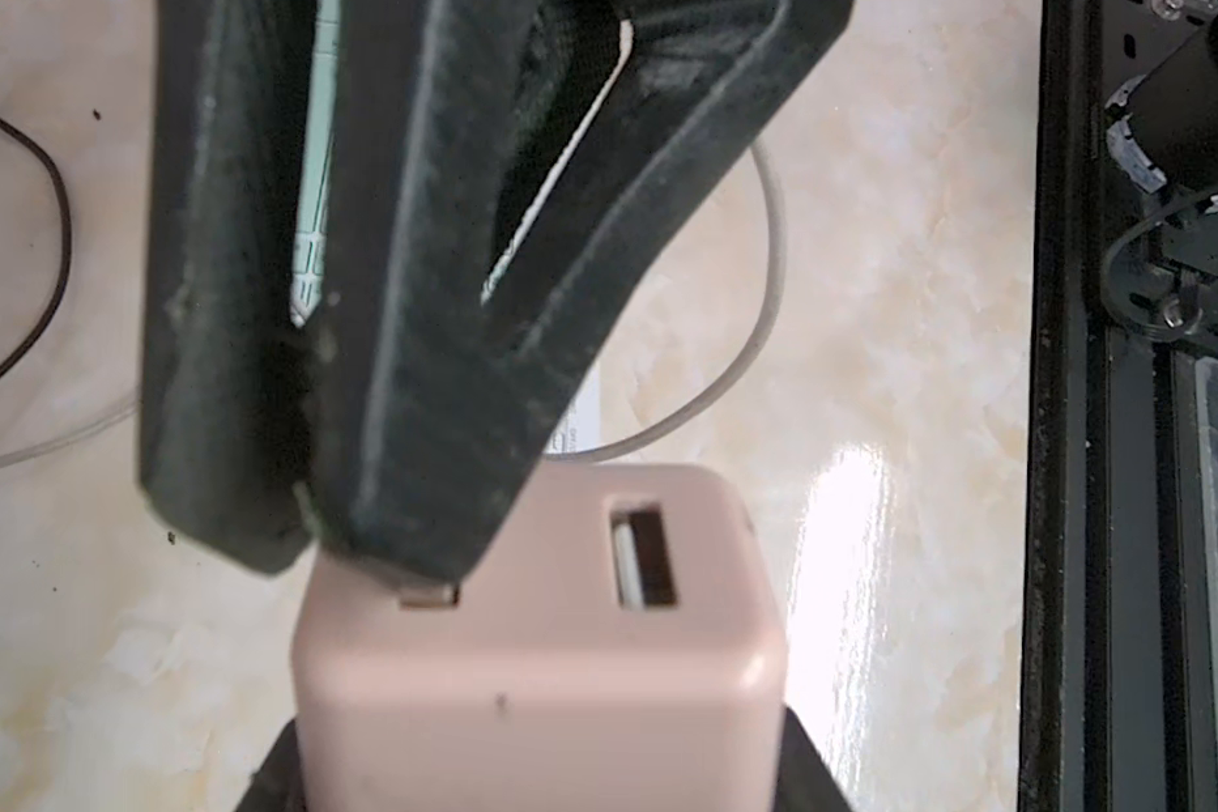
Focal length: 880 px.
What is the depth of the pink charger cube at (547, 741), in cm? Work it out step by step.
Real size ≈ 3.7 cm
Edges: (299, 741), (782, 741)
Size in pixels = 782 − 299 = 483 px
Depth = focal length × real size ÷ size in pixels = 880 × 3.7 ÷ 483 = 6.7 cm
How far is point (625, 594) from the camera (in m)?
0.071
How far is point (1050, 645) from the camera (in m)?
0.321
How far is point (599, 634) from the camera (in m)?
0.067
